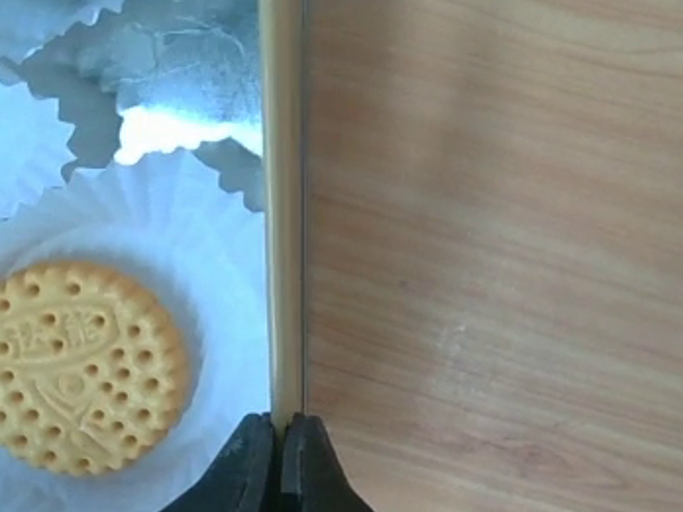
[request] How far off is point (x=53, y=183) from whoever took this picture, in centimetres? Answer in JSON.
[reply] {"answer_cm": 16.6}
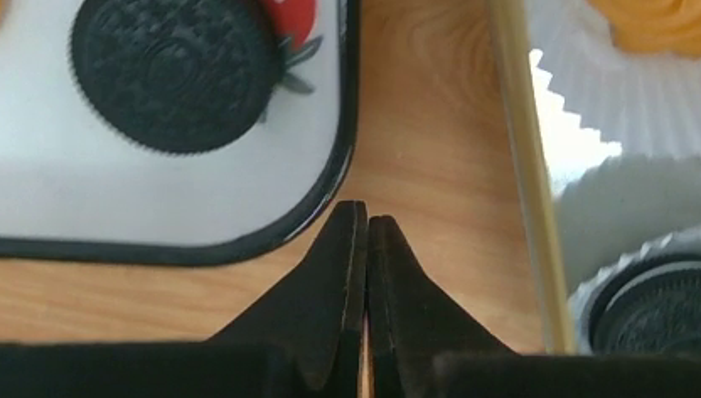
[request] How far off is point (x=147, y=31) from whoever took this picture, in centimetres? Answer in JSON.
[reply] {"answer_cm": 15.6}
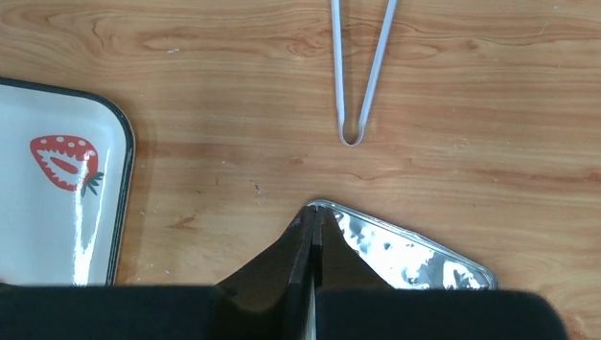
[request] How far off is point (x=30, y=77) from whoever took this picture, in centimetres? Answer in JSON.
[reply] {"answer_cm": 36.9}
